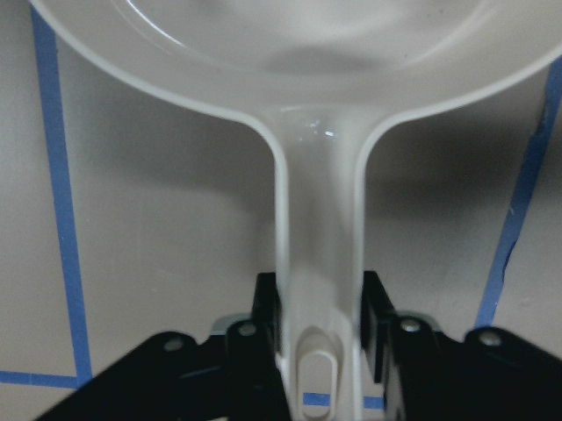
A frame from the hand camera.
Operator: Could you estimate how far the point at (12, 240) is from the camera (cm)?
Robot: 22.2 centimeters
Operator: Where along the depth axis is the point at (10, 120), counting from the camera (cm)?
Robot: 20.4 centimeters
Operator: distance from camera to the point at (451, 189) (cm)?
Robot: 21.2 centimeters
